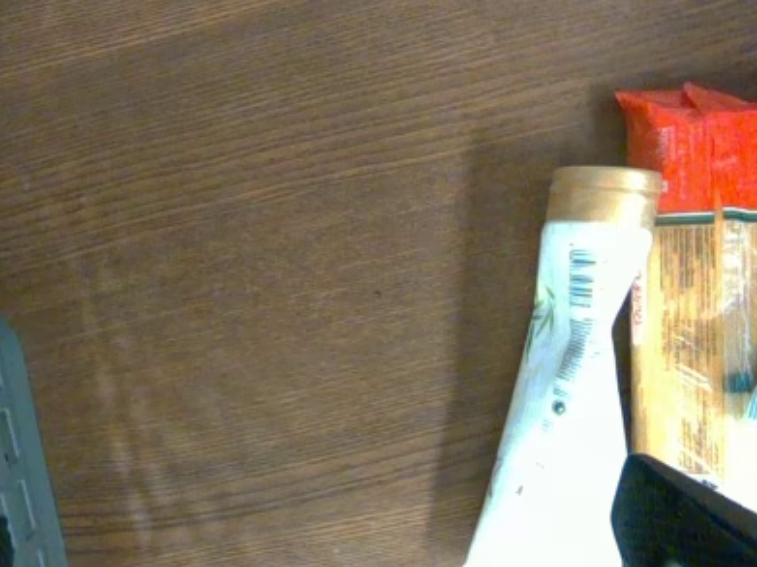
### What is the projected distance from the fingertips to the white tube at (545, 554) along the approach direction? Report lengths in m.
0.145

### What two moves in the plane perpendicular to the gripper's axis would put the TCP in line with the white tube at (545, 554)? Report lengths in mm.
right: 117, down: 188

